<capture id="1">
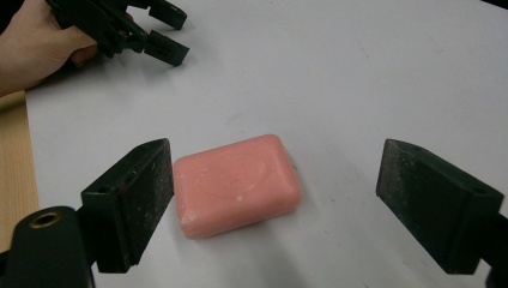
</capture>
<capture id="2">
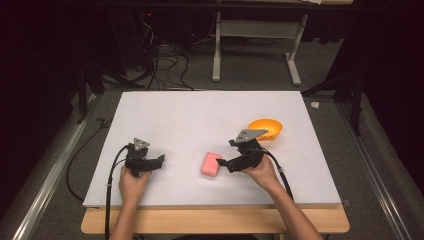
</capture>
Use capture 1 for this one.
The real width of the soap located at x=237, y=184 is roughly 5.3 cm.
